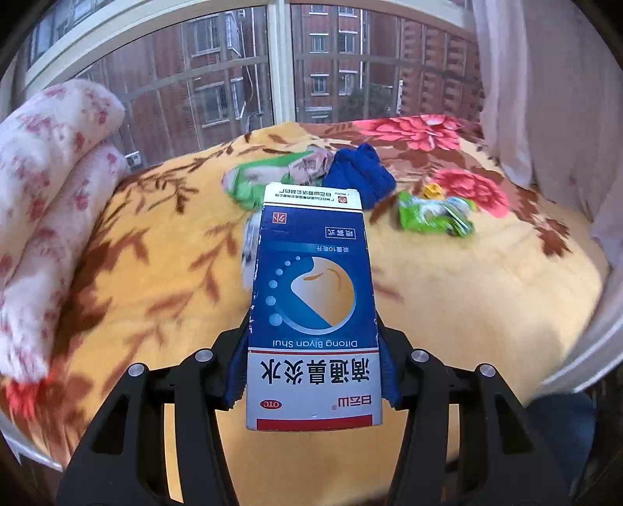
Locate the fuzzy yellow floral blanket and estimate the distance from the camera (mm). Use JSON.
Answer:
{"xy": [467, 296], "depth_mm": 213}

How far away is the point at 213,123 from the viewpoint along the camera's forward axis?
613 millimetres

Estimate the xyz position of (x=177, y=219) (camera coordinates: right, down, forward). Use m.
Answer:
(-0.205, -0.051, 0.317)

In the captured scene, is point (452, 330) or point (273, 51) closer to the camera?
point (452, 330)

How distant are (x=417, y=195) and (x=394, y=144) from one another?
233mm

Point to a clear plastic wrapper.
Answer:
(249, 243)

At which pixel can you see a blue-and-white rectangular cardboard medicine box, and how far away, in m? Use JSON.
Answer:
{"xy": [312, 308], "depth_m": 0.090}

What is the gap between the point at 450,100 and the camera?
697 mm

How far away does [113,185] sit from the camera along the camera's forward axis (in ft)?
1.23

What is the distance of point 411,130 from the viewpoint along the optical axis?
23.46 inches

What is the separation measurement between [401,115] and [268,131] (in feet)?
1.67

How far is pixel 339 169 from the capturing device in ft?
0.99

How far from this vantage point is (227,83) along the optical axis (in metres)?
0.54

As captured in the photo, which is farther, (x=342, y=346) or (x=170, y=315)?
(x=170, y=315)

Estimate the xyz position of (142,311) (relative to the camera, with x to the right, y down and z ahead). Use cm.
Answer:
(-19.6, 6.7, 21.8)

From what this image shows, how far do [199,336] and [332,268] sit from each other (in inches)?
6.36

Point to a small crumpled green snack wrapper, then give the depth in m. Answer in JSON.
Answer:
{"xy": [432, 214], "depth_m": 0.291}

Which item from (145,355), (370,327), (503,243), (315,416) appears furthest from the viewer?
(503,243)

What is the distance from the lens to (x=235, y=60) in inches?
19.38

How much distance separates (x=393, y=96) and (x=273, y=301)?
0.86 m

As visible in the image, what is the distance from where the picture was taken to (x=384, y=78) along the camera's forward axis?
618 millimetres
